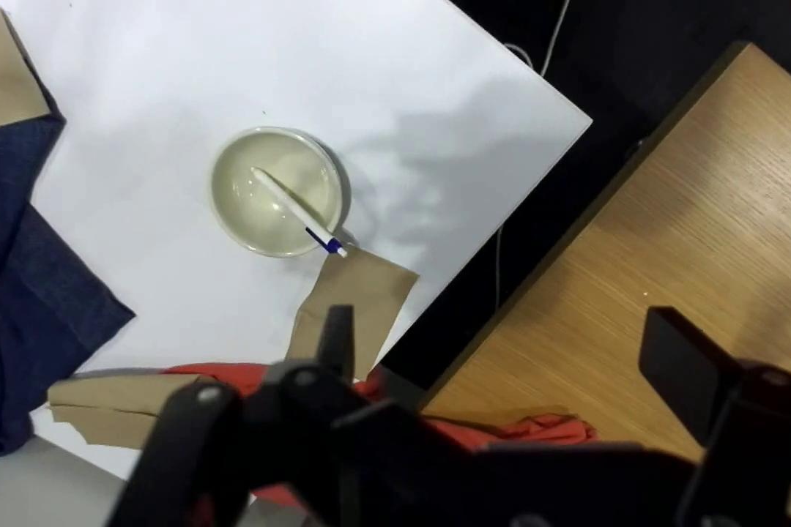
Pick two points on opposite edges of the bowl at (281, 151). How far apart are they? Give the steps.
Actual span ≈ 13.2 cm
Edges: (211, 192), (341, 192)
Span in the image = 341 − 211 = 130 px
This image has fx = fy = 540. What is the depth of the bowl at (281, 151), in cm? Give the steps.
Distance from the camera = focal length × actual span ÷ span in the image = 540 × 13.2 ÷ 130 = 54.8 cm
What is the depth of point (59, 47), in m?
0.531
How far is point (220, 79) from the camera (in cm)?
53.8
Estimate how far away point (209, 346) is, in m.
0.682
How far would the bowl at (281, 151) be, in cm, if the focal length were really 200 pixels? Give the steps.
Distance from the camera = focal length × actual span ÷ span in the image = 200 × 13.2 ÷ 130 = 20.3 cm
